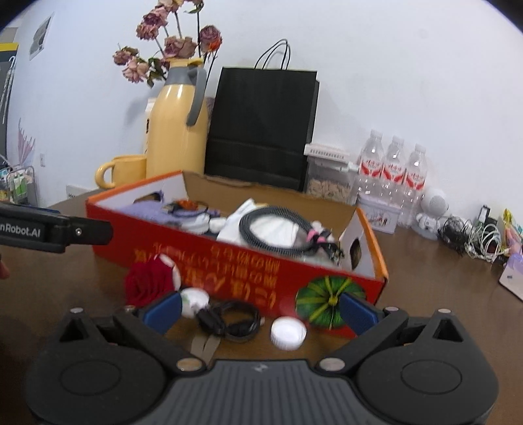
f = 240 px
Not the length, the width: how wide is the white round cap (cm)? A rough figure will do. 3 centimetres
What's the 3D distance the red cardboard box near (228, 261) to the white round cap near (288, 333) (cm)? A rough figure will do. 8 centimetres
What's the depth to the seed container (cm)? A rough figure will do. 53 centimetres
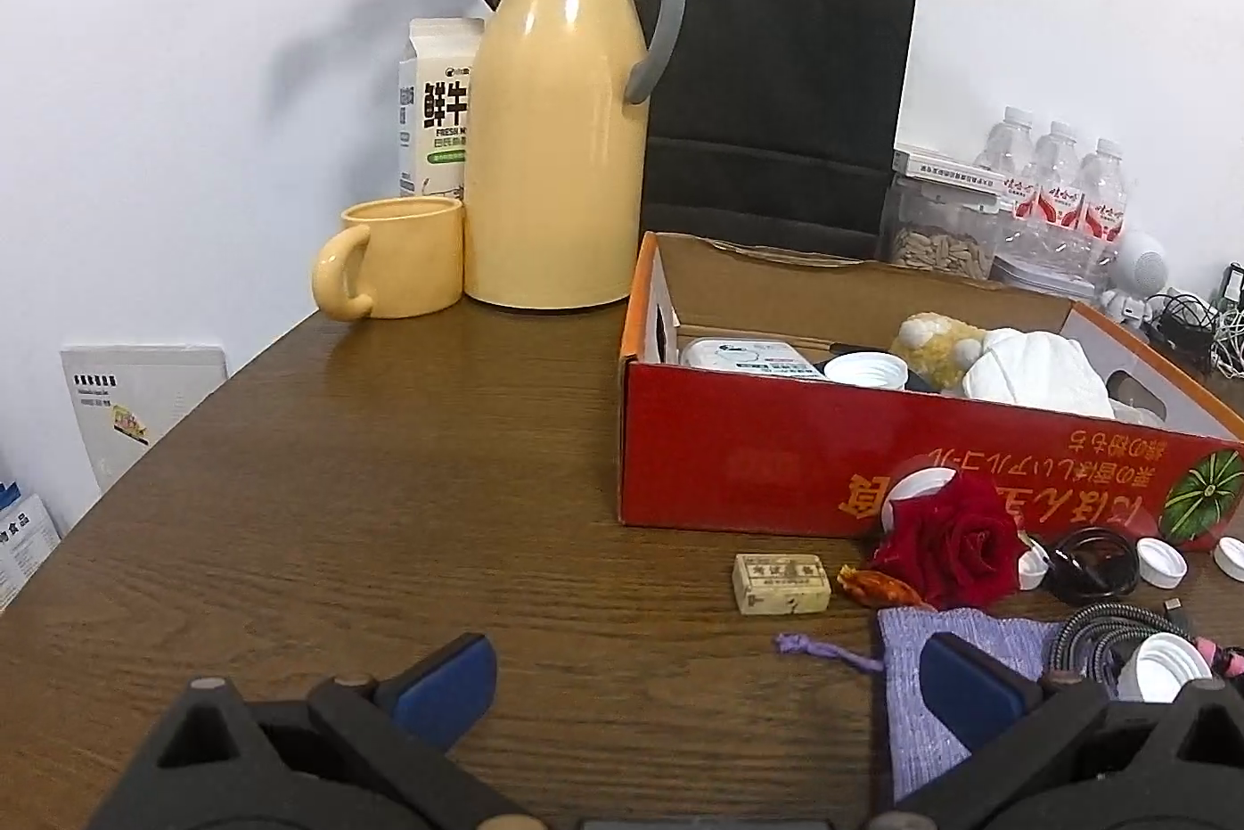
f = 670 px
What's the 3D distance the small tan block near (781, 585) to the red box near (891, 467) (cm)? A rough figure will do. 7 centimetres
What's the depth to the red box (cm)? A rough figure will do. 25 centimetres
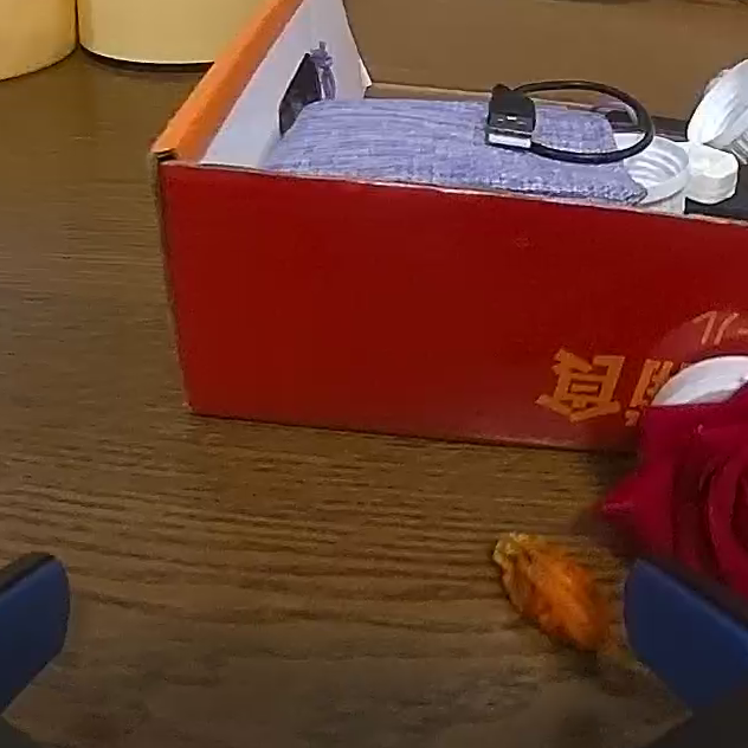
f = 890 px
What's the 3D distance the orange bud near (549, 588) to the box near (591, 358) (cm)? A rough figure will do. 5 centimetres
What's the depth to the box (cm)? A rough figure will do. 20 centimetres
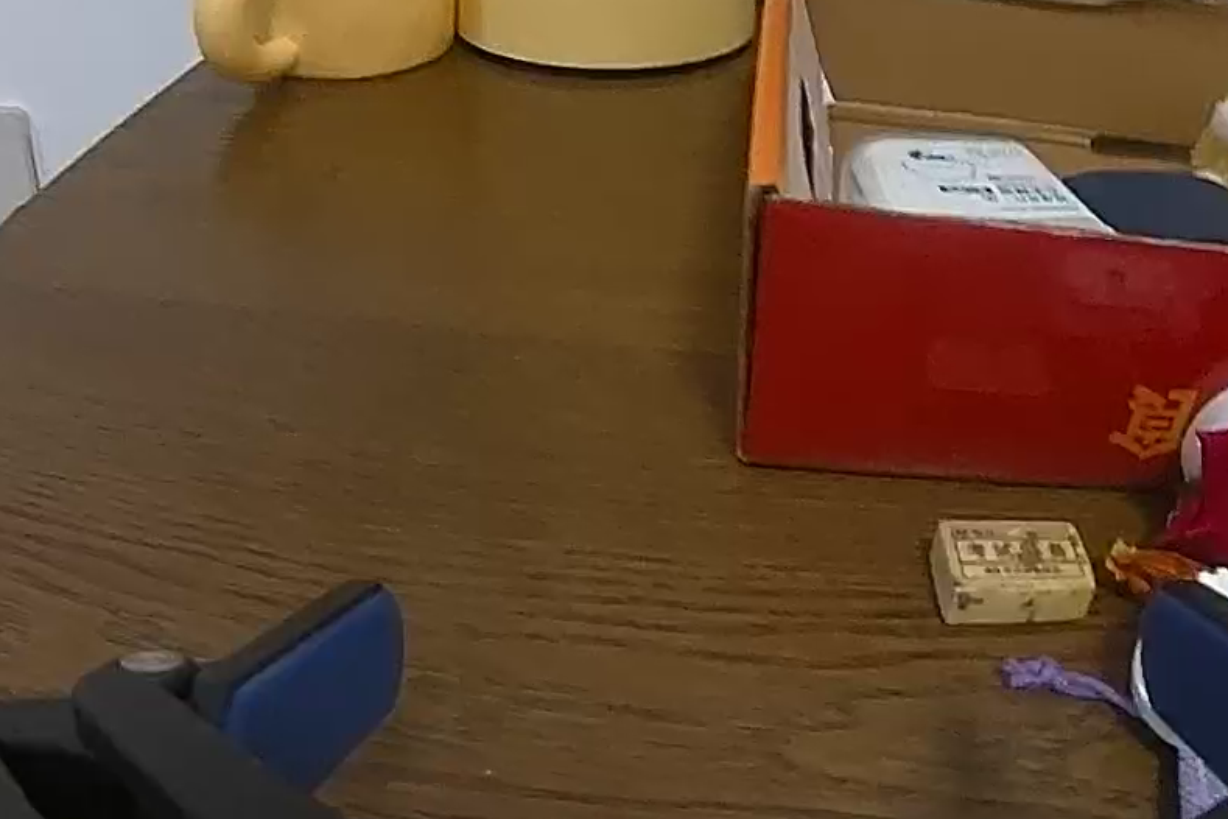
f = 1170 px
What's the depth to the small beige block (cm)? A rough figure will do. 24 centimetres
